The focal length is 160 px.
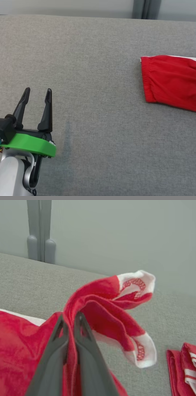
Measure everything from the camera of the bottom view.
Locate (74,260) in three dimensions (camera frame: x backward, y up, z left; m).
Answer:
(-0.630, 0.148, 0.095)

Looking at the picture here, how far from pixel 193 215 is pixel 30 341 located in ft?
1.76

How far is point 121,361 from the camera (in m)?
0.23

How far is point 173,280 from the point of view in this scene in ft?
2.25

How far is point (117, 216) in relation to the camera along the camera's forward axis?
49.6 centimetres

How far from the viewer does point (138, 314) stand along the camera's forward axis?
302mm

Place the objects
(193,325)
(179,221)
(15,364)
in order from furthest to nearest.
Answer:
(179,221) → (193,325) → (15,364)

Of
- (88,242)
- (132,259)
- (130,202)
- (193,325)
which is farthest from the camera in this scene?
(132,259)

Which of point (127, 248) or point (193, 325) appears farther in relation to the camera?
point (127, 248)

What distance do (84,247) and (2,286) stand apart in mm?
389

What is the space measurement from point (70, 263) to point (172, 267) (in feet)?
1.23

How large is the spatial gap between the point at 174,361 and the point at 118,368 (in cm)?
8.8

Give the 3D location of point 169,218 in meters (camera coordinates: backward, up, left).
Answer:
(-0.499, 0.225, -0.197)

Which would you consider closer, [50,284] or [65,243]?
[50,284]

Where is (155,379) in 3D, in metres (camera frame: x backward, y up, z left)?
(-0.236, -0.113, -0.079)

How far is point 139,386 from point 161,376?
0.04 m

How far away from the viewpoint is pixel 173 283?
0.70 meters

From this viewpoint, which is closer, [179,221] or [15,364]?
[15,364]

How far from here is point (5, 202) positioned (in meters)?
0.46

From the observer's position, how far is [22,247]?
1.933ft

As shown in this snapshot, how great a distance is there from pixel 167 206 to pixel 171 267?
8.94 inches

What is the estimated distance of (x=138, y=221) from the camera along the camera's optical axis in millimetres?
507

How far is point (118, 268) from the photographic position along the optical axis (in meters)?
0.65
